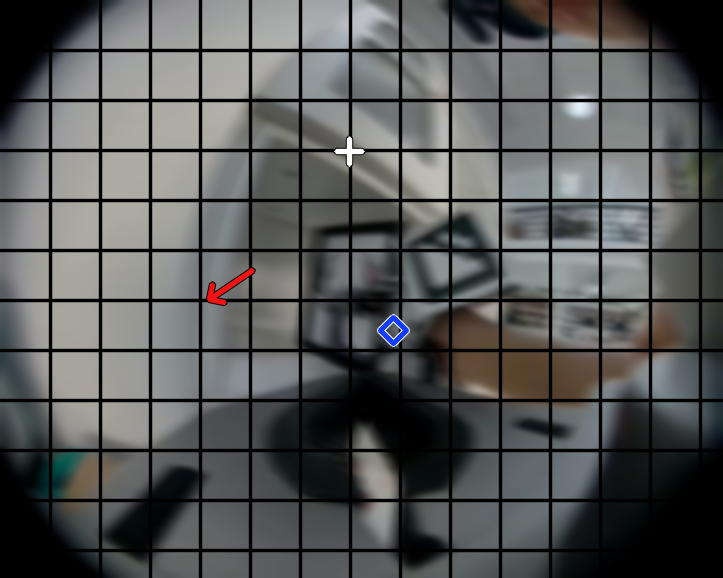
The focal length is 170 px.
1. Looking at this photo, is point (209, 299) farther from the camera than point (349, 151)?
no
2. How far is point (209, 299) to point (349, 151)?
around 18.6 centimetres
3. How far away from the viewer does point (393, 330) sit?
around 12.4 centimetres
